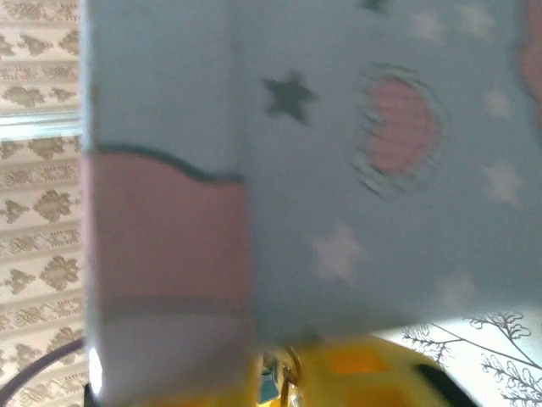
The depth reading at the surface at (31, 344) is 621 mm.
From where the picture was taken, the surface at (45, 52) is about 547 mm away.
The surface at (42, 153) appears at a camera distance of 708 mm.
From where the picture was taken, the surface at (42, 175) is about 697 mm away.
